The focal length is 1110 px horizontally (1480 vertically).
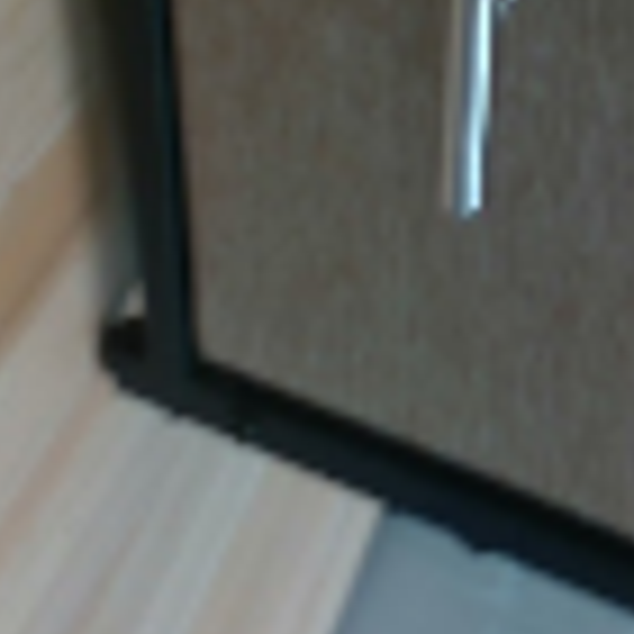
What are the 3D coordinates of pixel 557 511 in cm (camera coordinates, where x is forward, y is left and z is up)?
(34.0, -7.4, -4.5)

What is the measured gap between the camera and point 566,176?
28.6 cm

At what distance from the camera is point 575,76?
273 mm

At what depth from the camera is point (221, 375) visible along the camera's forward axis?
38.2 cm

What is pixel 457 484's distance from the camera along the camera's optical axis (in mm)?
351

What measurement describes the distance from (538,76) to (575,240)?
0.035 meters

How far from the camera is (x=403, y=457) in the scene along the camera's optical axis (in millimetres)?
358

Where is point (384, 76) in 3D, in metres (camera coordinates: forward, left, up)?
(0.296, -0.018, 0.047)

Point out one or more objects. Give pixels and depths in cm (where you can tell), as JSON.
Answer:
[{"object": "bottom drawer handle", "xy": [475, 13]}, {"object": "brown bottom drawer", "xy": [575, 203], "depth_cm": 28.8}]

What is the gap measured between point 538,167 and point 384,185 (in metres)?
0.045

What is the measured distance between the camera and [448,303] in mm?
319

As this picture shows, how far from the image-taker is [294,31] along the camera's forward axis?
0.995ft

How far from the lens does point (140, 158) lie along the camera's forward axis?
34.7cm
